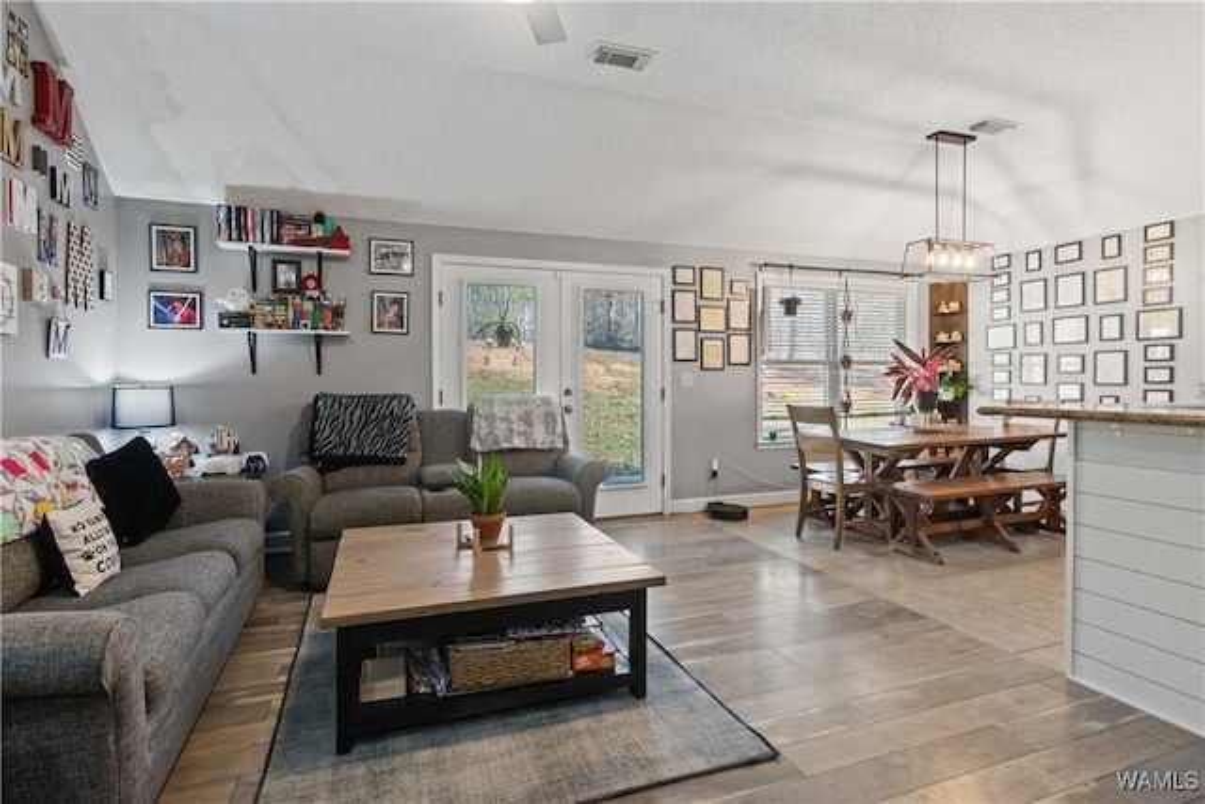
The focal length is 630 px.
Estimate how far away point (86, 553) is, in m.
2.07
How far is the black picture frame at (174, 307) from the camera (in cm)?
394.9
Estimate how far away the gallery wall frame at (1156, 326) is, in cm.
466.4
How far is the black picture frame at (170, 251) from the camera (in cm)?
394.5
